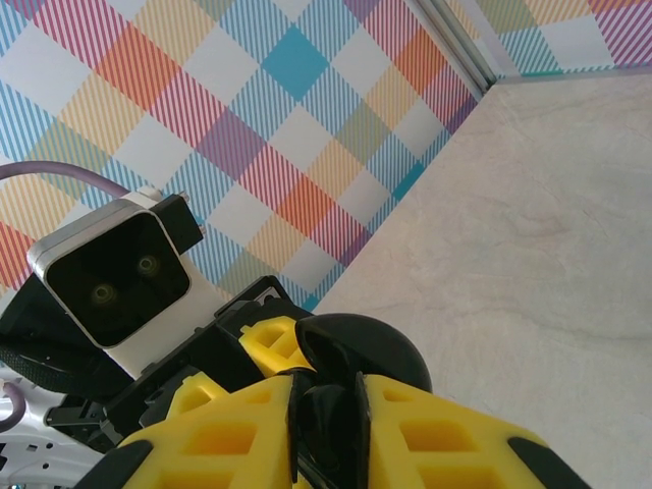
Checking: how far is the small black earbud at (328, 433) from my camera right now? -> Around 3.4 inches
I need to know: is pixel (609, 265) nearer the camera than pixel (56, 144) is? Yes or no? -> Yes
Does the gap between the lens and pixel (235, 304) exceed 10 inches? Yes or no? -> No
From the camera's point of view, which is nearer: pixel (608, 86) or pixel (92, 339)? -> Pixel (92, 339)
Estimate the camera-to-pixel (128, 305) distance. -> Around 5.8 inches
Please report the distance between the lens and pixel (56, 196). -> Around 23.6 inches
